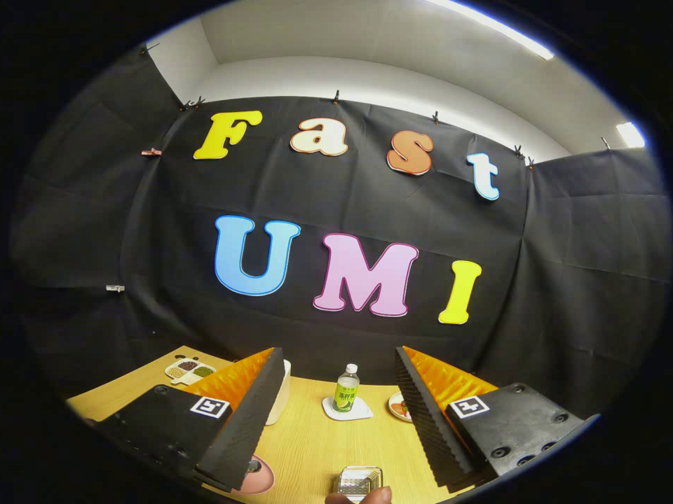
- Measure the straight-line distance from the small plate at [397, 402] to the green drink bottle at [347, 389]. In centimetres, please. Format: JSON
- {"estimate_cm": 22.4}
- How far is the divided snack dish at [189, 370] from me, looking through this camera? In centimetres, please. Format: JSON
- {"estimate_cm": 56.9}
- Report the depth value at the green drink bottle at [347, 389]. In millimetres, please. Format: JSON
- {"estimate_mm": 499}
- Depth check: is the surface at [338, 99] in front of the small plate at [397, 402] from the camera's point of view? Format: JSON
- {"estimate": false}
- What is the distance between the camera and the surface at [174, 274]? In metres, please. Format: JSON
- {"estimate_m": 0.803}
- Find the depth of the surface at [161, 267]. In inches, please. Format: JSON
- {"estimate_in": 31.6}
